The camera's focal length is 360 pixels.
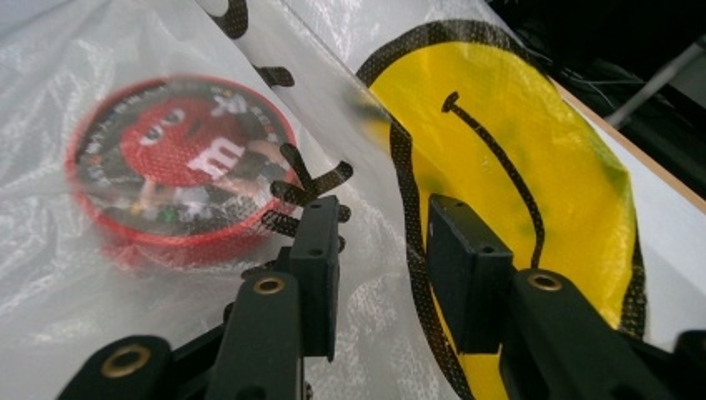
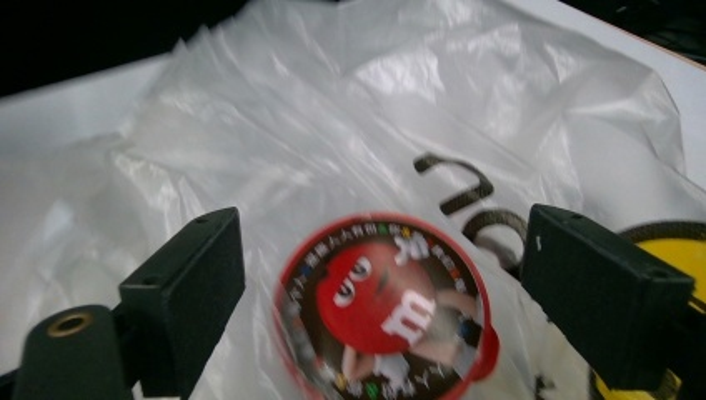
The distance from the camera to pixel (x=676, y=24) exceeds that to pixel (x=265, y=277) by 131.2 centimetres.
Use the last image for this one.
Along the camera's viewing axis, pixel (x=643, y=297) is 6.1 centimetres out.
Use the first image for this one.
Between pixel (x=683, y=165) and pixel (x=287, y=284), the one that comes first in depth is pixel (x=287, y=284).
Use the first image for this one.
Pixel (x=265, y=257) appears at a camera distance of 17.3 centimetres.
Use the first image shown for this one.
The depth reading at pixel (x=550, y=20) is 159.3 centimetres.
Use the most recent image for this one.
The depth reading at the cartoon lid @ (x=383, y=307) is 10.6 centimetres.
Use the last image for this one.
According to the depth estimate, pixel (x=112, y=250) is 20.4 centimetres from the camera.
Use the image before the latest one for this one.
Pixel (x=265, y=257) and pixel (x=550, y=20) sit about 188.1 centimetres from each other.
